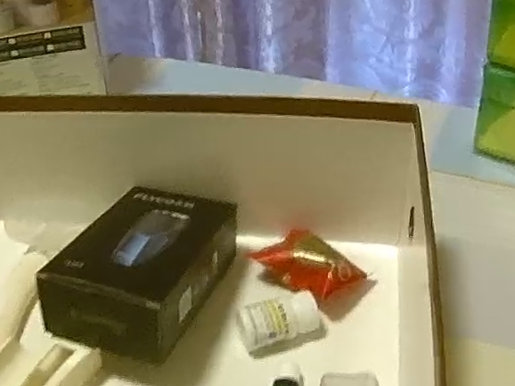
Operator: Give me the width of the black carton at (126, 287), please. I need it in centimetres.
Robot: About 8.5 centimetres, judging by the image.
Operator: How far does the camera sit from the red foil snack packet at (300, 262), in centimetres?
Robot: 42.6 centimetres from the camera.
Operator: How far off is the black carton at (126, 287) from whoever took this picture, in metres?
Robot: About 0.362 metres.
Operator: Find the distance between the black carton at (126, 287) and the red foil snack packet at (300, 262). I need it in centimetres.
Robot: 12.5 centimetres or so.
